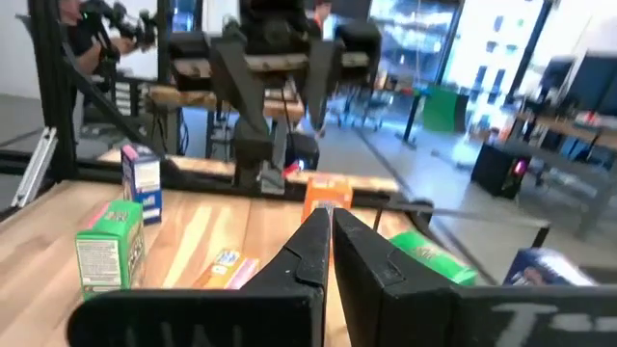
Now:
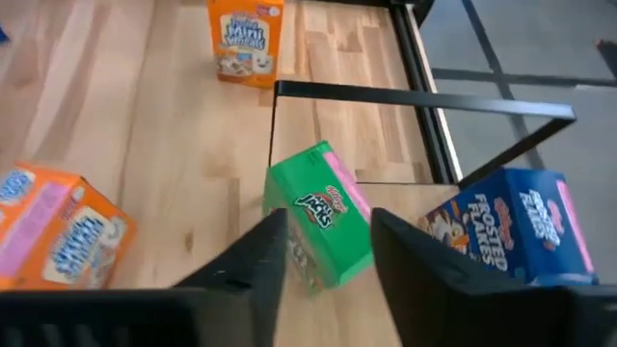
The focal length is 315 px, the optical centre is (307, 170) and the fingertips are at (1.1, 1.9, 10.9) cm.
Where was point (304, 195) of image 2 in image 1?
[414, 247]
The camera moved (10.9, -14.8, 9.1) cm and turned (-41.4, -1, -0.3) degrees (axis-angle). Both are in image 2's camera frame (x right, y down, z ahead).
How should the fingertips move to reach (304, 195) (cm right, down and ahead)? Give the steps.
Same point in image 1: (414, 247)
Lens distortion: small
Corrected for the turn = (414, 247) rotated by (41.4, 1, 0.3) degrees = (431, 5)
Parallax in y = 5 − 195 = -190 px
Pixels from centre = 5 − 170 = -165 px
Depth = (focal length × move down − pixels from centre × move ahead) / parallax = (315 × (-14.8) − (-165) × 9.1) / (-190) = (-4662 − (-1501.5)) / (-190) = -3160.5 / (-190) = 16.6 cm
Right of the camera = (x − centre x) × depth / focal length = (304 − 307) × 16.6 / 315 = -0.2 cm
Down from the camera = (y − centre y) × depth / focal length = (195 − 170) × 16.6 / 315 = 1.3 cm
Offset = (right, down, depth) − fingertips = (-0.2, 1.3, 16.6) − (1.1, 1.9, 10.9) = (-1.3, -0.6, 5.7) cm
Is that point where the fingertips would close? no
